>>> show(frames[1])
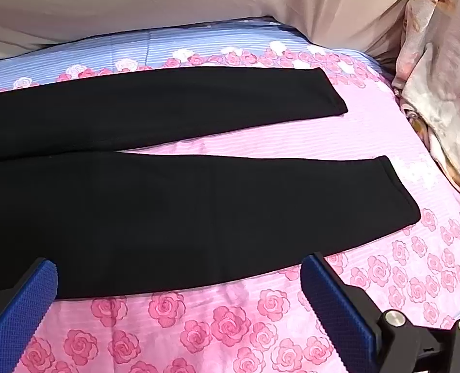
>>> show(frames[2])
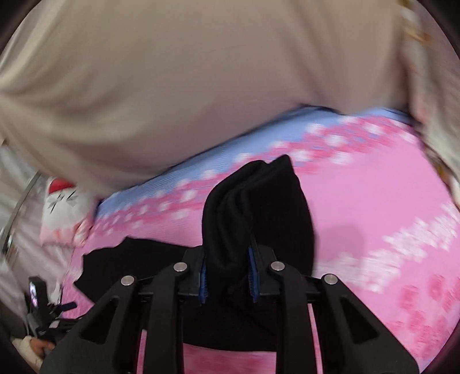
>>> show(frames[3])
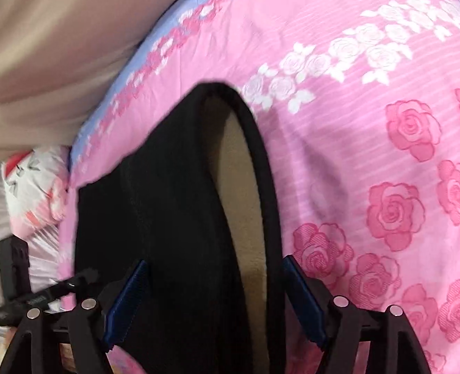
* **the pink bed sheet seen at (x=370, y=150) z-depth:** 4 in
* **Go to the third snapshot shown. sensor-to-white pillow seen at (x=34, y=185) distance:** 22 in
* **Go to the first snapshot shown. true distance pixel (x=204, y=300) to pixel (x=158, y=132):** 9 in
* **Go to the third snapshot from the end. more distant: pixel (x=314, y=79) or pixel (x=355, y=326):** pixel (x=314, y=79)
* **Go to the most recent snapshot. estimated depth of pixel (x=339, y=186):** 5 in
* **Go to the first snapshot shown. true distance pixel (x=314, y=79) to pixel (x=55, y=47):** 20 in
